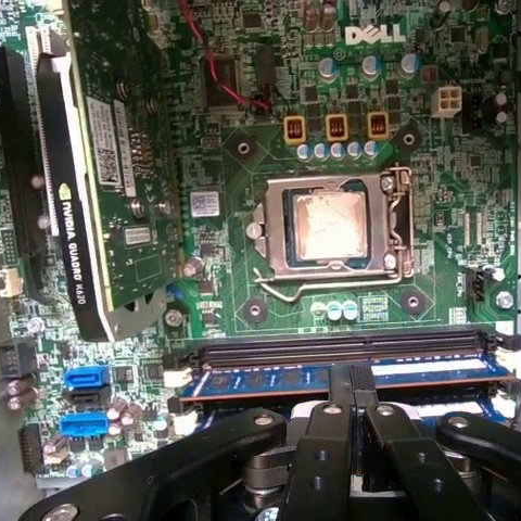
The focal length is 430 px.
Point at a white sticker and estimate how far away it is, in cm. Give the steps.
Location: (101, 122)
Edges: (97, 100), (111, 184)
Apparent span = sqrt((111 - 97)^2 + (184 - 100)^2) = 85 px
True span ≈ 2.6 cm
Depth = focal length * true span / apparent span = 430 * 2.6 / 85 = 13.2 cm
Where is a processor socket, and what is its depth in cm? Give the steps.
Location: (320, 227)
Edges: (254, 243), (412, 227)
Apparent span = sqrt((412 - 254)^2 + (243 - 227)^2) = 159 px
True span ≈ 7.3 cm
Depth = focal length * true span / apparent span = 430 * 7.3 / 159 = 19.7 cm
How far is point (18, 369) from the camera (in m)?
0.20
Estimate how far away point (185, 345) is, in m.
0.21
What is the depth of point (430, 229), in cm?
19.9
